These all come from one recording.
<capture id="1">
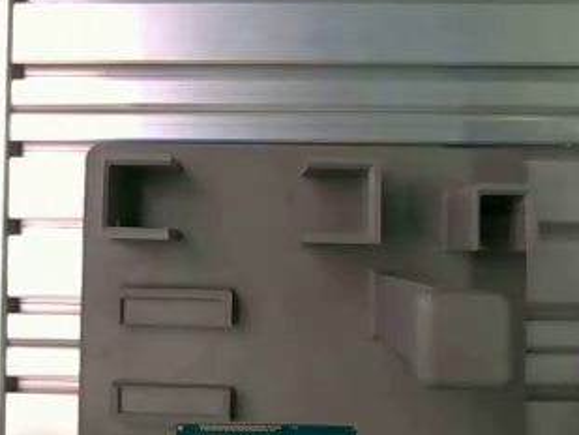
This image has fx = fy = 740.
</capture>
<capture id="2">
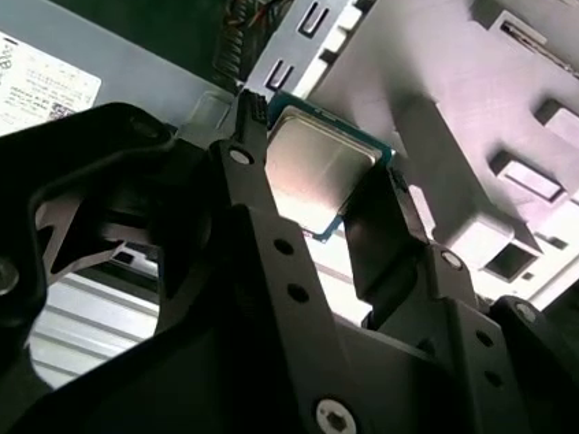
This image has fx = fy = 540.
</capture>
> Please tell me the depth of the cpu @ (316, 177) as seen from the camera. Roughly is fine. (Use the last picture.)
6 inches
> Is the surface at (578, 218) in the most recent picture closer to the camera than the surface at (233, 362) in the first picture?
No
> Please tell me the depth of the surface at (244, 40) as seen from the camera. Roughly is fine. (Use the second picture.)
10 inches
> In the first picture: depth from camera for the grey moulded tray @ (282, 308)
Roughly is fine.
14 inches
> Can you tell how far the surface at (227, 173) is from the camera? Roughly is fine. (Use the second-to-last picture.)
14 inches
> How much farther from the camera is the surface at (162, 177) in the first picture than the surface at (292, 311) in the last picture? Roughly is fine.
11 inches
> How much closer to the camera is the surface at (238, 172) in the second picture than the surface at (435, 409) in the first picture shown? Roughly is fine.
10 inches
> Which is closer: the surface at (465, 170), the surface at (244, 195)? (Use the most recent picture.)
The surface at (244, 195)
